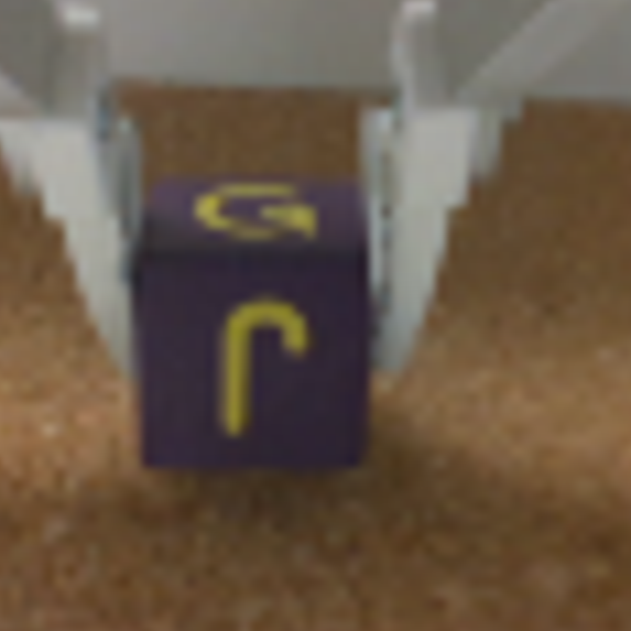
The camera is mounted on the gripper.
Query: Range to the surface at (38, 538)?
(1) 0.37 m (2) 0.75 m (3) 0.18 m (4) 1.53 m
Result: (3) 0.18 m
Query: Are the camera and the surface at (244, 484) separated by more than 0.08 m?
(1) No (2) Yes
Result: (2) Yes
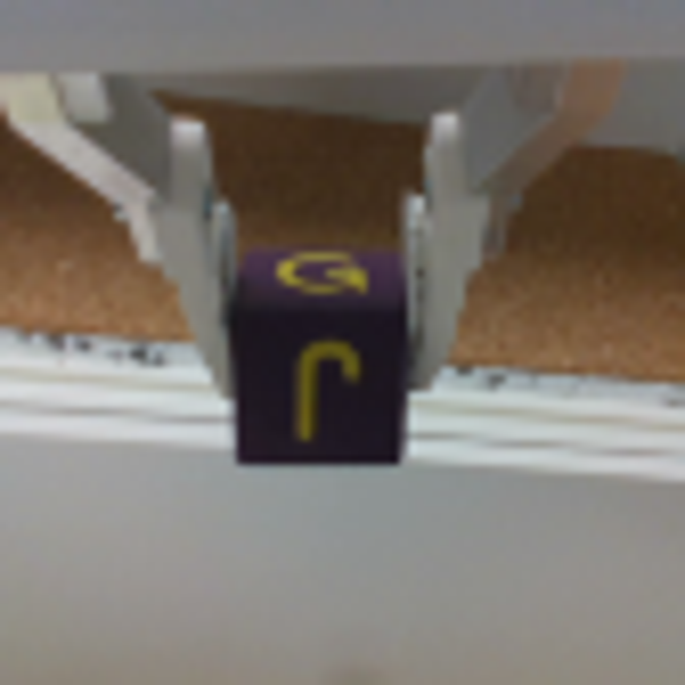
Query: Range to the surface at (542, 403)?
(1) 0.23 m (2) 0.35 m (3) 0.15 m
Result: (2) 0.35 m
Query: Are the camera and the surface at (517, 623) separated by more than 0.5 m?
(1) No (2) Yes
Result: (1) No
